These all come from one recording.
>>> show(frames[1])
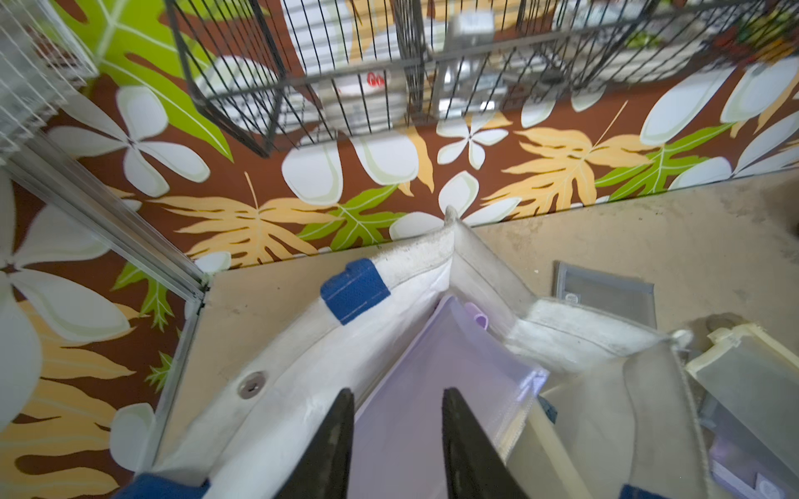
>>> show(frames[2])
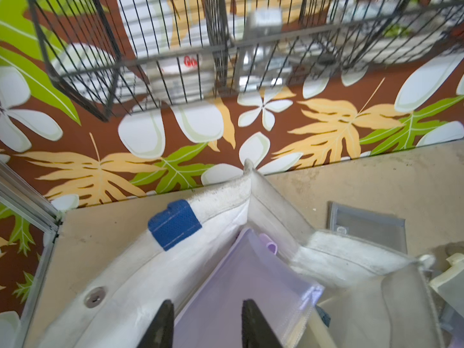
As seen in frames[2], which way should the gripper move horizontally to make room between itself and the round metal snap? Right
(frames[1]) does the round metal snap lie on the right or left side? Left
